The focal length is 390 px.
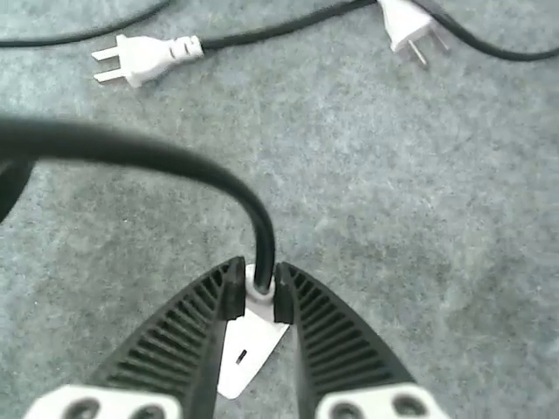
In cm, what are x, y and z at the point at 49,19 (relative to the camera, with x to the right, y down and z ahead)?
(-12.9, -10.3, 21.2)

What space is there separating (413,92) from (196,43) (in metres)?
0.11

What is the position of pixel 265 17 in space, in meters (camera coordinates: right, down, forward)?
(-0.012, -0.098, 0.202)

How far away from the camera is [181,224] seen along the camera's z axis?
0.619ft

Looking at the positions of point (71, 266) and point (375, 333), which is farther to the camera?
point (71, 266)

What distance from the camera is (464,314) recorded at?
173mm

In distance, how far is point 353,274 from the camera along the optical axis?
17.9 centimetres

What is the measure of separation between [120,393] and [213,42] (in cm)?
17.3

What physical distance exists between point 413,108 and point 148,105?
131 millimetres

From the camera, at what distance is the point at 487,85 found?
0.616 feet

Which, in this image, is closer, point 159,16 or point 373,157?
point 373,157

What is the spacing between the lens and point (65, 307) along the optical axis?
186mm

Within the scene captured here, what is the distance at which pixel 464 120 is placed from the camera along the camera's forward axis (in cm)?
18.6

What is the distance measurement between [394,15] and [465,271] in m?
0.12

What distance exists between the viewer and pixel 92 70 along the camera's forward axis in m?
0.20

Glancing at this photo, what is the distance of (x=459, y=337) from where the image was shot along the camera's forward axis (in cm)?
17.1
